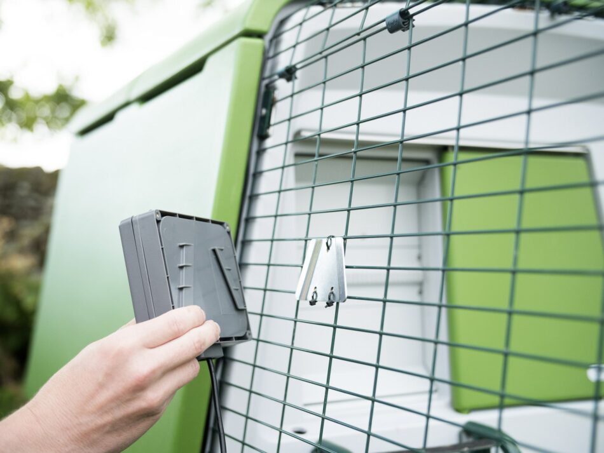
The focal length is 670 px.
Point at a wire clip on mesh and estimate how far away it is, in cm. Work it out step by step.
Location: (323, 272)
Edge pixels: (315, 304), (330, 236)
Span in the image = √((330 − 315)² + (304 − 236)²) = 70 px
Actual span ≈ 7.2 cm
Distance from the camera = focal length × actual span / span in the image = 670 × 7.2 / 70 = 68.9 cm
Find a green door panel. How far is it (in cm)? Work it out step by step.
Location: (140, 180)
Edge pixels: (32, 393), (242, 37)
Span in the image = √((242 − 32)² + (393 − 37)²) = 413 px
Actual span ≈ 62.6 cm
Distance from the camera = focal length × actual span / span in the image = 670 × 62.6 / 413 = 101.6 cm
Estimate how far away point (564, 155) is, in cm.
109.0
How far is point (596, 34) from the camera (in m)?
1.016
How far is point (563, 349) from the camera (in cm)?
101.6
